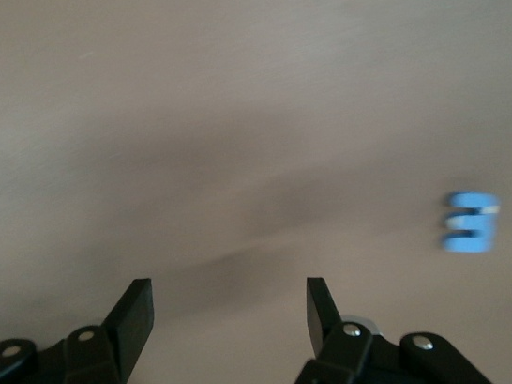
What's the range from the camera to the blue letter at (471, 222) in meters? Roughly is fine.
0.22 m.
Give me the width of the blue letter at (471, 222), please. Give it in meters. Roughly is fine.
0.03 m.
